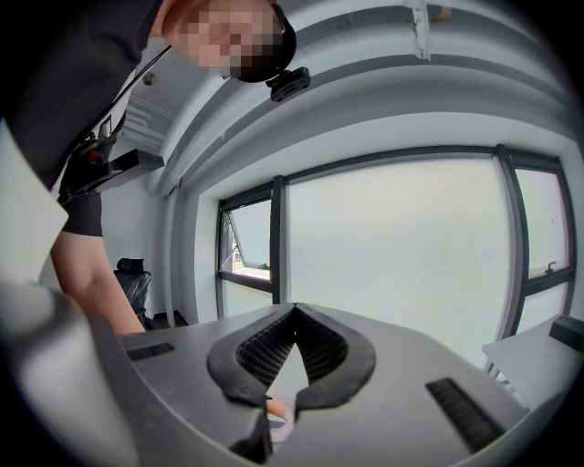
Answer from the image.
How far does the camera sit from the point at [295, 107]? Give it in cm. roughly 62.7 cm
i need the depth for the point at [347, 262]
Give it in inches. roughly 32.1 in
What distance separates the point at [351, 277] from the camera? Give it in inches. roughly 31.2 in
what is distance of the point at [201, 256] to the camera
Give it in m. roughly 1.279 m
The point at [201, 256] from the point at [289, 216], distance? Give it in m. roughly 1.036 m
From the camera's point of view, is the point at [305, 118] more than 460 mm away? yep
